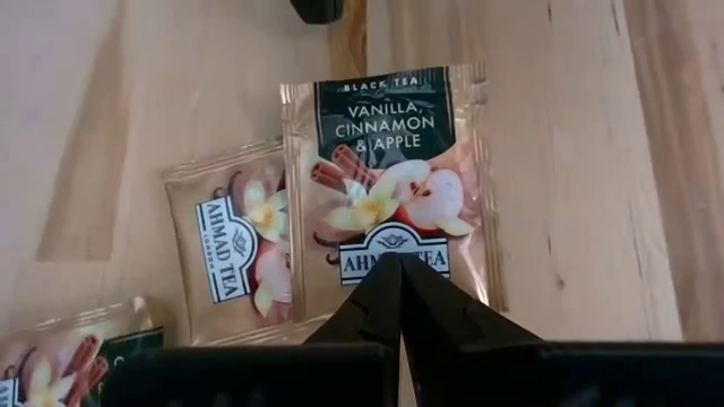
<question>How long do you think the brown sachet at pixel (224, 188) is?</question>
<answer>5.6 centimeters</answer>
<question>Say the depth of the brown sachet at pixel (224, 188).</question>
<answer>11.4 centimeters</answer>
